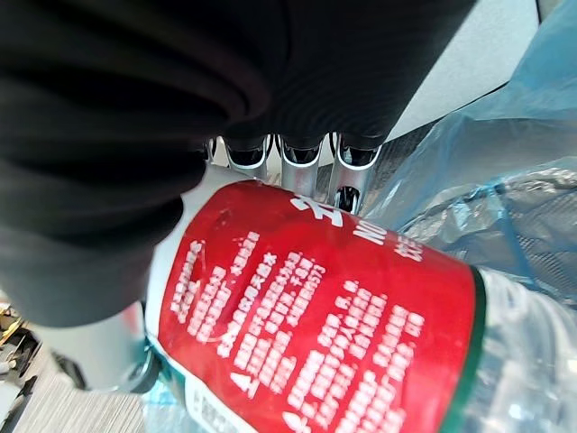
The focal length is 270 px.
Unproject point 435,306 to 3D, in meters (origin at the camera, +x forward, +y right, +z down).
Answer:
(0.065, 0.037, 0.019)

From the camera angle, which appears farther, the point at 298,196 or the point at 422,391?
the point at 298,196

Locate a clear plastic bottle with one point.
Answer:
[315, 308]

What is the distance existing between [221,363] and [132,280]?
2.9 cm

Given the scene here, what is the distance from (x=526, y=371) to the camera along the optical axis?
0.06 meters

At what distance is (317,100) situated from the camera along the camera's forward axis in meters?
0.06

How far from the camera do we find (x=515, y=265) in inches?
6.24

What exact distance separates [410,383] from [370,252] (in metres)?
0.03

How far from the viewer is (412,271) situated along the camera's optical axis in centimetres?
7.1

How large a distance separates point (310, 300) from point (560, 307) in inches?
2.52

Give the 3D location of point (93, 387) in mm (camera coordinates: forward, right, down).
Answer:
(77, -53, 46)

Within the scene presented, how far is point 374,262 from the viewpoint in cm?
7.2

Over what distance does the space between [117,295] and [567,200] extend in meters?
0.16

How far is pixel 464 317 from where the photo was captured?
0.06 meters

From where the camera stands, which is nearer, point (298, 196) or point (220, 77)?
point (220, 77)

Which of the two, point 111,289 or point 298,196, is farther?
point 298,196

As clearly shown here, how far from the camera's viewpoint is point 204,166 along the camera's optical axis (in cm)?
6.1

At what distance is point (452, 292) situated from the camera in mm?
67
